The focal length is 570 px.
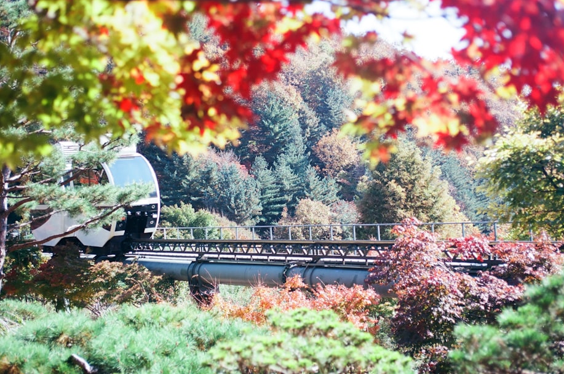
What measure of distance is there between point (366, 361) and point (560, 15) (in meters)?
2.82

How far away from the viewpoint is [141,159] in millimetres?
18744

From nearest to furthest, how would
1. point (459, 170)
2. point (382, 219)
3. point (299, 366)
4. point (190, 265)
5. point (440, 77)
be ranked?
point (440, 77) → point (299, 366) → point (190, 265) → point (382, 219) → point (459, 170)

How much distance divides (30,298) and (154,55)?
607 inches

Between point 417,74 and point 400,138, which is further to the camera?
point 400,138

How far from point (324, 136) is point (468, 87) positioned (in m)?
52.9

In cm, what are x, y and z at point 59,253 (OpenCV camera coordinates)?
(-591, 177, 1523)

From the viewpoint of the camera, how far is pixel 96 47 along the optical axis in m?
2.54

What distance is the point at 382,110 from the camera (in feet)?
8.89

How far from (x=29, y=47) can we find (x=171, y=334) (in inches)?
241

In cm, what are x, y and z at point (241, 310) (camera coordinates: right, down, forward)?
(-75, 228, 1051)

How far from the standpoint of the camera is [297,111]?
57.5m

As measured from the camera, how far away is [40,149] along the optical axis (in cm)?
281

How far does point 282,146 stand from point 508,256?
144 feet

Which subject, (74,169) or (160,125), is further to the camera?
(74,169)

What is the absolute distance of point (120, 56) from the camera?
2.47m

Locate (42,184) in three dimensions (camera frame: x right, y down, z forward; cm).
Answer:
(-495, -6, 1180)

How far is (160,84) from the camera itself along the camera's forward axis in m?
2.59

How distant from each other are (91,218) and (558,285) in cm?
1070

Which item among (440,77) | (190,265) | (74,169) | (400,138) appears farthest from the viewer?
(400,138)

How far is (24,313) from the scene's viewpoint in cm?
1037

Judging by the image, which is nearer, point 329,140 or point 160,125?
point 160,125

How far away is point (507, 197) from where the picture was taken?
38.9ft
